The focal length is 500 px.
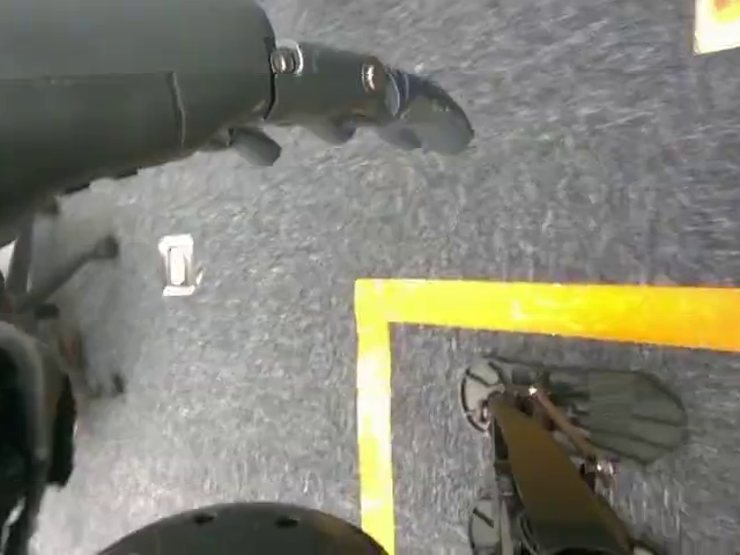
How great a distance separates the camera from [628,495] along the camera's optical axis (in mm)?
562

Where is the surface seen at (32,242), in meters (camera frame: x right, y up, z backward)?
(-0.956, 0.100, -1.364)

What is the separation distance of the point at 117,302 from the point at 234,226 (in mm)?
467

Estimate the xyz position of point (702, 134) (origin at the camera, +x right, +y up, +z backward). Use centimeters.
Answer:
(33.0, 14.2, -50.9)

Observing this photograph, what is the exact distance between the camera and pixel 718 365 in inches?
20.13

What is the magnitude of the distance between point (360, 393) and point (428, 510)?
0.197 metres

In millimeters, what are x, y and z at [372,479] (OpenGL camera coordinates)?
(3, -320, -783)

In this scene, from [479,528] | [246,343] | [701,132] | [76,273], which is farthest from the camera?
[76,273]

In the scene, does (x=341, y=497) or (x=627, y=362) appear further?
(x=341, y=497)

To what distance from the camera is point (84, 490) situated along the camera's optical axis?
131.5 centimetres

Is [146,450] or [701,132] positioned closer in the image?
[701,132]

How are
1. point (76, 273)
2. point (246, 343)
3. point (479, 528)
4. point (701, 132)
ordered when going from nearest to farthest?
1. point (701, 132)
2. point (479, 528)
3. point (246, 343)
4. point (76, 273)

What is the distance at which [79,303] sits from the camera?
1.264 m

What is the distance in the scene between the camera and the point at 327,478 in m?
0.846

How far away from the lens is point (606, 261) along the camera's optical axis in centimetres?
56.4

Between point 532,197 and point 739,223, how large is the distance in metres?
0.202

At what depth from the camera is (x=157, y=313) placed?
42.54 inches

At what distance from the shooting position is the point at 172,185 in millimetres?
1006

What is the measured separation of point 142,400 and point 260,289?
0.500m

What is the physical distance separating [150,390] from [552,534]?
1053 millimetres

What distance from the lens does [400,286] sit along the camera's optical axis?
28.36 inches

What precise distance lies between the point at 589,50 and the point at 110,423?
1291 millimetres
